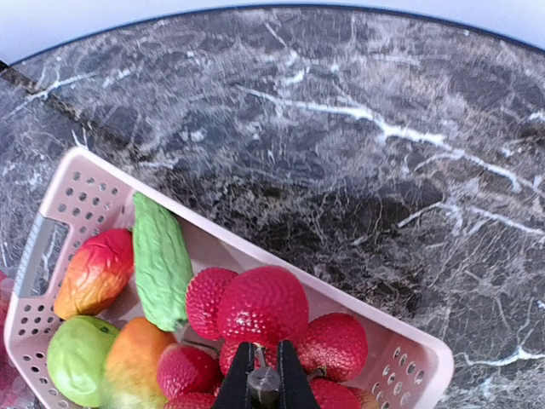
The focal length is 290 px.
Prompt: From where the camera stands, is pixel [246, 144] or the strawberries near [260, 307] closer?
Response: the strawberries near [260, 307]

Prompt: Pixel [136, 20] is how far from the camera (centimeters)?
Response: around 34.7 cm

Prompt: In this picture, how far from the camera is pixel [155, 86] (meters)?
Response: around 0.293 m

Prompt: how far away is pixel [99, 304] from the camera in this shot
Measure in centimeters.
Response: around 21.5 cm

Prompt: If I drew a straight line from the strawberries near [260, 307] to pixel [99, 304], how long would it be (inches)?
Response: around 7.2 in

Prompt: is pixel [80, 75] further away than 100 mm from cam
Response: yep

